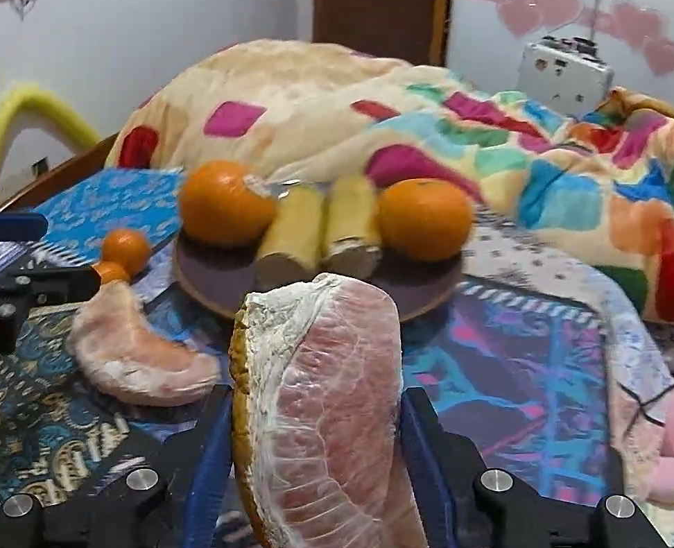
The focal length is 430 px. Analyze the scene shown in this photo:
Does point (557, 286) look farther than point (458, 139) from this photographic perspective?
No

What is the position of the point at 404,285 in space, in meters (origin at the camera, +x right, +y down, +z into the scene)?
(0.042, 0.007, 0.265)

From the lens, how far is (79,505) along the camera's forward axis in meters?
0.064

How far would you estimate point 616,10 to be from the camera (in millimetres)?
1345

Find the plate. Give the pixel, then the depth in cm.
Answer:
[424, 290], 25.2 cm

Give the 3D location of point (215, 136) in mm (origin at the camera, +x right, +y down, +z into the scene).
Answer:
(-186, -216, 626)

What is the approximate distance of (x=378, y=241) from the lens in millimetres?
264

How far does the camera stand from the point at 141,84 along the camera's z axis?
148.6 cm

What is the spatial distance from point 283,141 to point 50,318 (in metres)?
0.433

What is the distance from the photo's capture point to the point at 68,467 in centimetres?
15.1

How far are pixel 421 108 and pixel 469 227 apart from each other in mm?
599

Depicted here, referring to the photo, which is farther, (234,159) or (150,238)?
(234,159)

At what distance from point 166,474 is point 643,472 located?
1.443 feet

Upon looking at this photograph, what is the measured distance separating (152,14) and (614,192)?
1707 mm

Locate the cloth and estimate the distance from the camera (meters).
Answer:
[1, 411], 0.169 meters

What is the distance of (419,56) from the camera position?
7.843 feet

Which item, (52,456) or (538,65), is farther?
(538,65)

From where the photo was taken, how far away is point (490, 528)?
2.53 inches

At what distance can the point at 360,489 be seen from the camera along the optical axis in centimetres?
10.0
